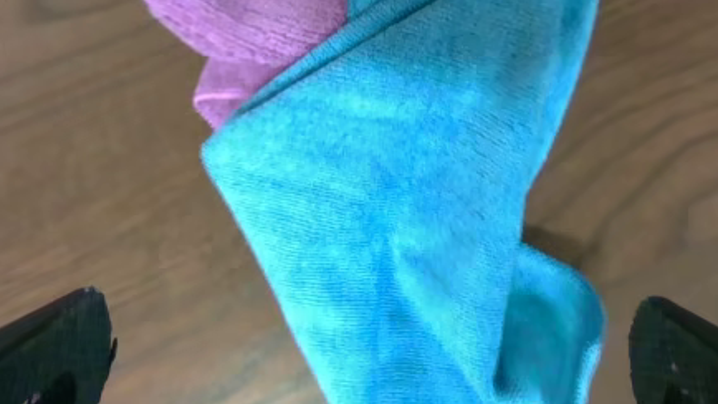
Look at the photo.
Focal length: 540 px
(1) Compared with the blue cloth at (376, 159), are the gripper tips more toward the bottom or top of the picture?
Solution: The gripper tips are nearer the bottom of the picture than the blue cloth at (376, 159).
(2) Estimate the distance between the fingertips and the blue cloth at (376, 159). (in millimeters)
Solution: I estimate 144 mm.
